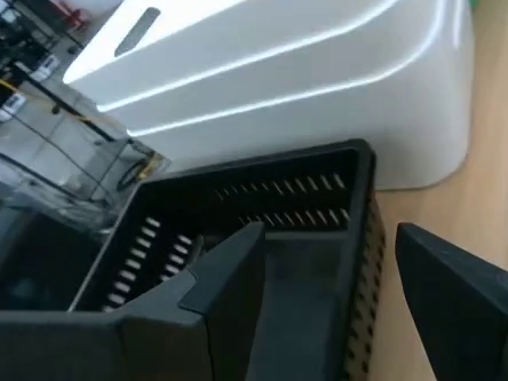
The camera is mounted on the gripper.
axial distance tip to the basket @ 299,191	7.5 centimetres
end effector lateral offset to the basket @ 299,191	0.9 centimetres to the left
